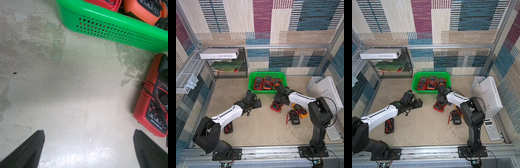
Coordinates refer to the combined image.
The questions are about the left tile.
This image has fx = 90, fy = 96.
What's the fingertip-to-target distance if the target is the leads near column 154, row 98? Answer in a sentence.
From the fingertips, the distance to the leads near column 154, row 98 comes to 18.1 cm.
